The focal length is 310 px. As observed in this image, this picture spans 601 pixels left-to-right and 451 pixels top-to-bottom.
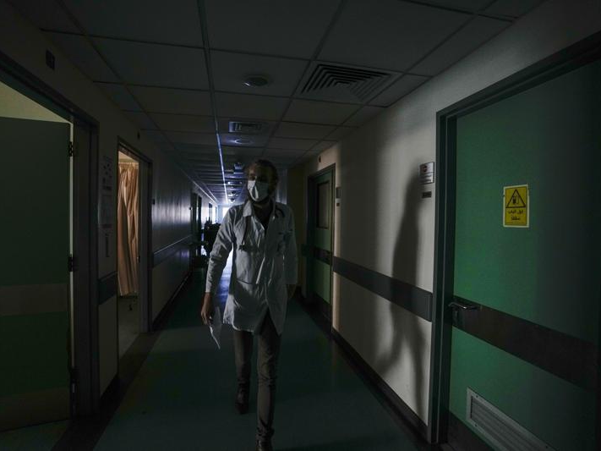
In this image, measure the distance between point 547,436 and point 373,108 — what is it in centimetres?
242

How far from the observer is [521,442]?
156 cm

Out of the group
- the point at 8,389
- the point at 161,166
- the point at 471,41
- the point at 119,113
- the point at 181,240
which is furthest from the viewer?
the point at 181,240

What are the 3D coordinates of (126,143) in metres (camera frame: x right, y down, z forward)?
(-1.64, -0.77, 2.92)

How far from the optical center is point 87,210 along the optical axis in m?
2.18

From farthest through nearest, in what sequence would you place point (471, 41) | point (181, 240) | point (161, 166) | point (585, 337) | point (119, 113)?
point (181, 240) > point (161, 166) > point (119, 113) > point (471, 41) > point (585, 337)

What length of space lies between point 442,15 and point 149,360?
3630mm

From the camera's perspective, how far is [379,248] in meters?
2.82

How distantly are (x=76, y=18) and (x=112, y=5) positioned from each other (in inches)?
9.8

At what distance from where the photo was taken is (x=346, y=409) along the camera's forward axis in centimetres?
243

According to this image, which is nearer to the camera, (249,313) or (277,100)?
(249,313)

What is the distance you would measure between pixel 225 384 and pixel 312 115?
100 inches

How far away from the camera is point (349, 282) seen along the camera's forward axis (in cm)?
357

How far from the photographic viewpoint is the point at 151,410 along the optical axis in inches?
92.4

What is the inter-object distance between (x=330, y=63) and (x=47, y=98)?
64.7 inches

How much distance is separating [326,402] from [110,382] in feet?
5.87

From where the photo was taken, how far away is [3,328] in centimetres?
201

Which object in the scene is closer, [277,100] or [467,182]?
[467,182]

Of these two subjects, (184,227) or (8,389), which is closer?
(8,389)

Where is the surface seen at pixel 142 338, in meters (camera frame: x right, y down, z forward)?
(-1.88, 1.35, 3.68)

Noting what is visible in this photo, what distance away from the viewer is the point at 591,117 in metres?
1.26

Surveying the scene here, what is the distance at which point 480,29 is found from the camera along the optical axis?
5.11ft

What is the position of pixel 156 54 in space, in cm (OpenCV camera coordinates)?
(-84, -99, 180)
